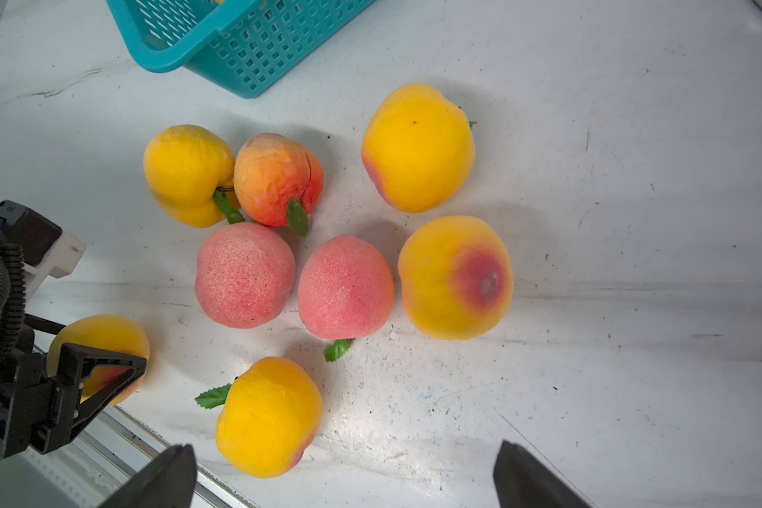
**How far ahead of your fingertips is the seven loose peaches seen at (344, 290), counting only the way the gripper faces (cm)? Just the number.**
12.1

